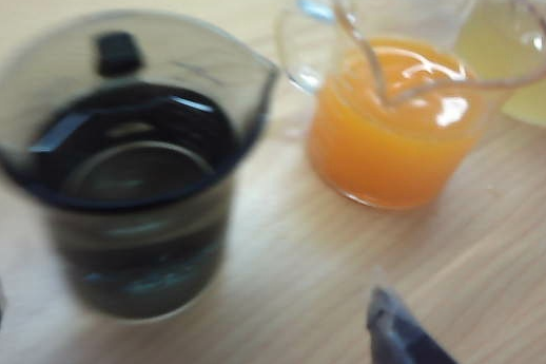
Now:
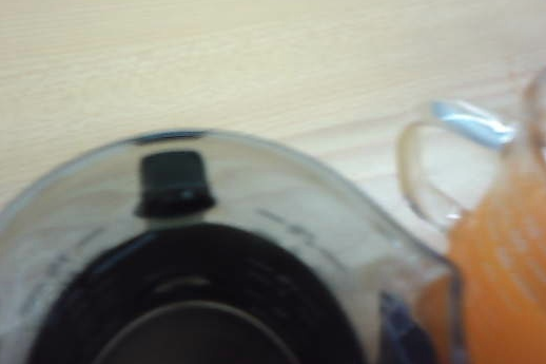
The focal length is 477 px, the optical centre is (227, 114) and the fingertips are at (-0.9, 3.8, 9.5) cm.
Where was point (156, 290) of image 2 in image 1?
[113, 133]
